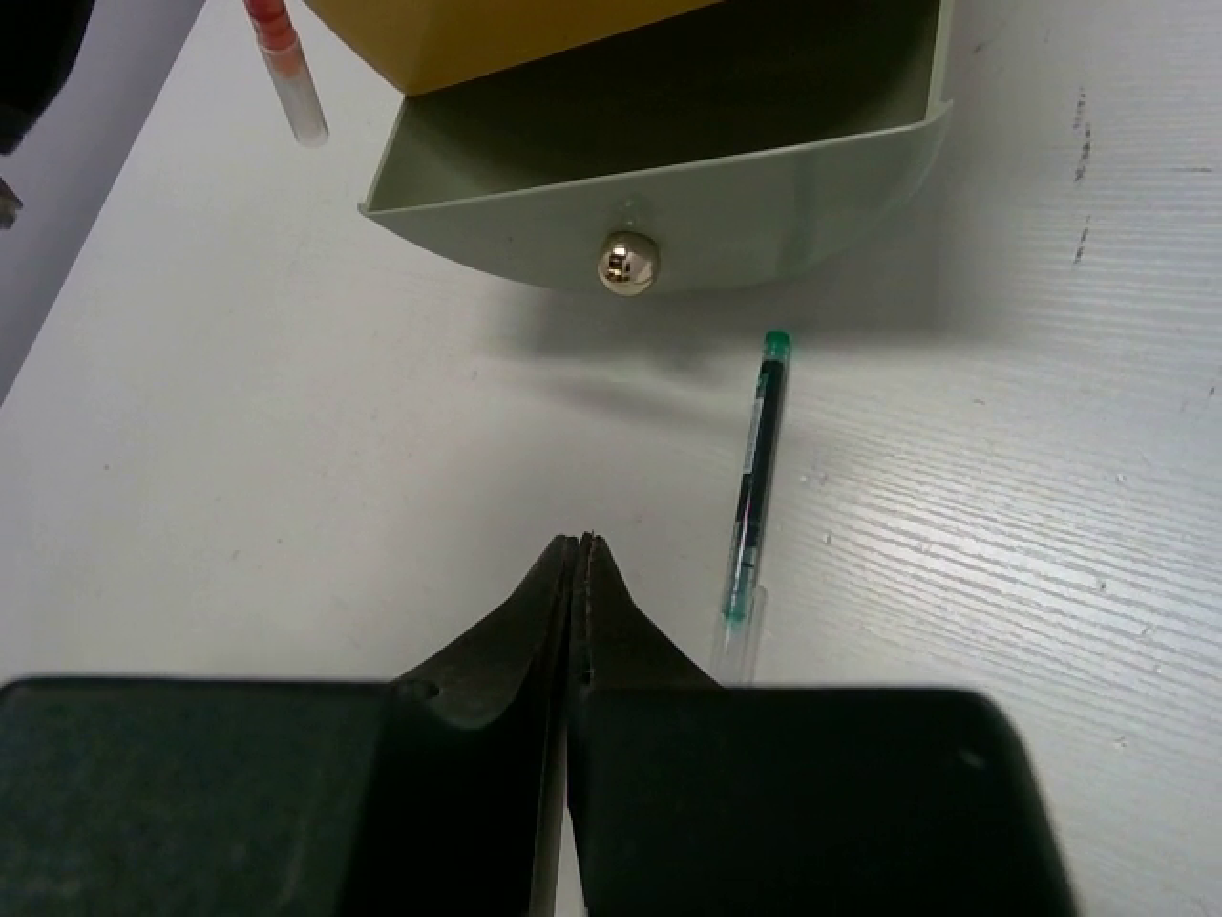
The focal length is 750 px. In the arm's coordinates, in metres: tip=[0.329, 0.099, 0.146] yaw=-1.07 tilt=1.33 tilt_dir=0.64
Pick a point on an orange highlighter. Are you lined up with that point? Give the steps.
Orange highlighter: pixel (312, 119)
Where the gripper would land if it went straight down: (787, 650)
Gap right in the image ~ -0.094 m
Gap up in the image ~ 0.152 m
Image right, in the arm's axes = (cos(yaw), sin(yaw)) = (cos(-1.07), sin(-1.07)) = (0.480, -0.877)
Image up, in the arm's axes = (-sin(yaw), cos(yaw)) = (0.877, 0.480)
Move = gap right * image right + gap up * image up = -0.094 * (0.480, -0.877) + 0.152 * (0.877, 0.480) = (0.088, 0.155) m
Target = tip + move = (0.329, 0.099) + (0.088, 0.155) = (0.417, 0.254) m
Distance to move = sqrt(0.088**2 + 0.155**2) = 0.178 m
Lined up (within 0.02 m)? 0.178 >= 0.02, so no
